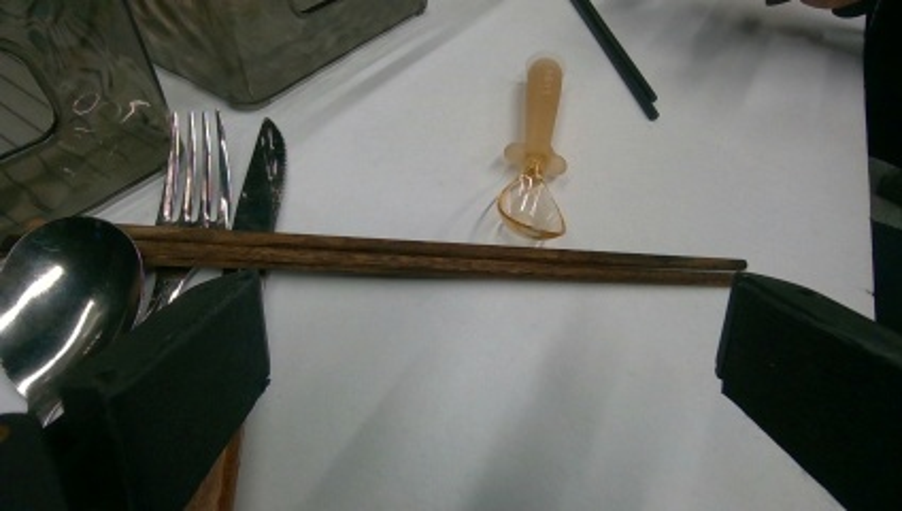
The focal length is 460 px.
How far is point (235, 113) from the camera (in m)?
0.203
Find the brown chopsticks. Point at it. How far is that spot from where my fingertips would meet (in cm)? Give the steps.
Where the fingertips would meet: pixel (490, 286), depth ≈ 11.4 cm
Brown chopsticks: pixel (426, 256), depth ≈ 16.0 cm
Ahead = object depth - fingertip depth = 16.0 - 11.4 = 4.6 cm
Right of the fingertips ≈ -1.8 cm
Down from the fingertips ≈ -0.7 cm
Straight-line distance = √(ahead² + right² + down²) = √(4.6² + (-1.8)² + (-0.7)²) = 5.0 cm
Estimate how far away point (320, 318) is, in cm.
14.7
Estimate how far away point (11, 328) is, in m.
0.121
